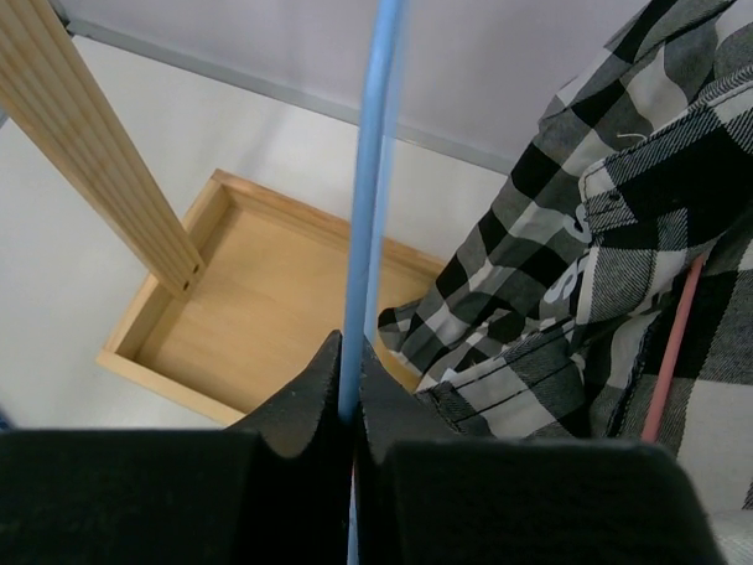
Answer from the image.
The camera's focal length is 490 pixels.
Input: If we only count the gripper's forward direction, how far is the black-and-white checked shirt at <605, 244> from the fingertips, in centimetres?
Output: Approximately 4.4 centimetres.
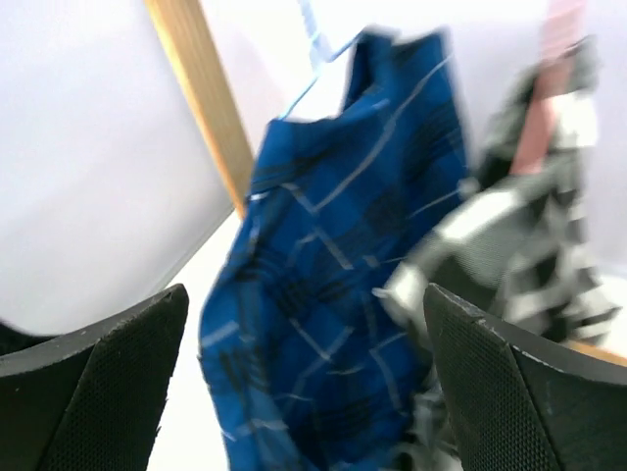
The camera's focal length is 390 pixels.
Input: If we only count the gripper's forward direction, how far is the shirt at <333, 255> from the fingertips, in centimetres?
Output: Approximately 13.5 centimetres.
